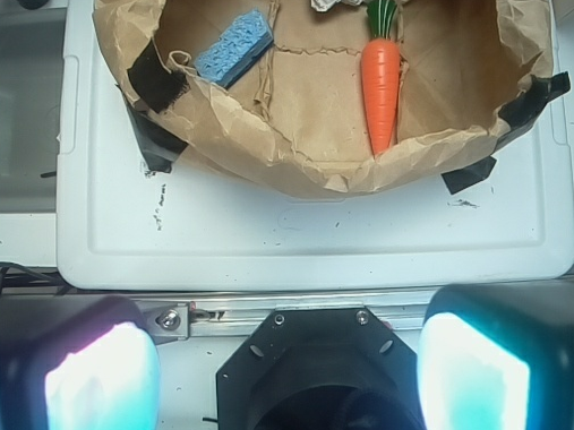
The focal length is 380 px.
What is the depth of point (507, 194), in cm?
29.2
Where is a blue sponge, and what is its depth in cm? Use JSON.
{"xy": [241, 44], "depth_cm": 28.0}
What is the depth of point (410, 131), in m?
0.28
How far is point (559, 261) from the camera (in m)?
0.28
